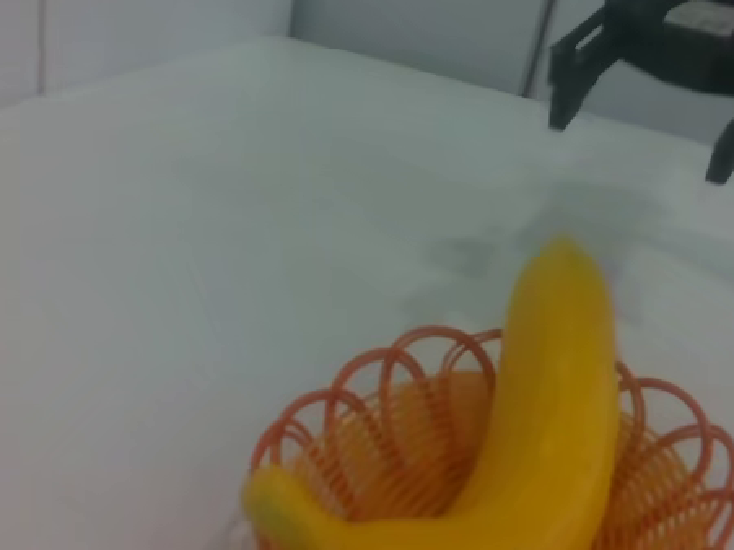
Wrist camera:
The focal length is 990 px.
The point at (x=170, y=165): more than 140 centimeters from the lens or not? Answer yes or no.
no

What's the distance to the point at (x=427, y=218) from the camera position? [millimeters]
about 593 millimeters

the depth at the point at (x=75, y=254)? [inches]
about 18.6 inches

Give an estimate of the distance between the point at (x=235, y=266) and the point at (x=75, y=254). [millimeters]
about 77 millimeters

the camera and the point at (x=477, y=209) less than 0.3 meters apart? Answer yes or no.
no

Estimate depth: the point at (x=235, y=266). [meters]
about 0.493 meters

